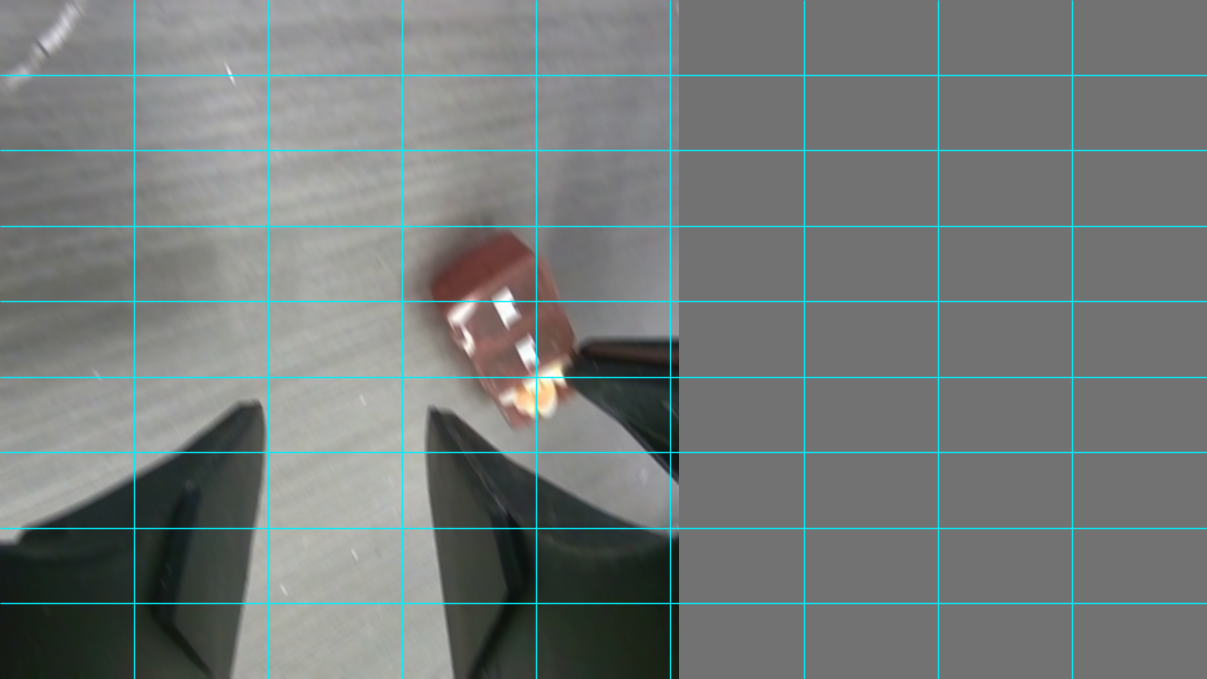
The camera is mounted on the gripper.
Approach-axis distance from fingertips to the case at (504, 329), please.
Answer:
6.2 cm
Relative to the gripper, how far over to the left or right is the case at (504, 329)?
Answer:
right by 5.8 cm
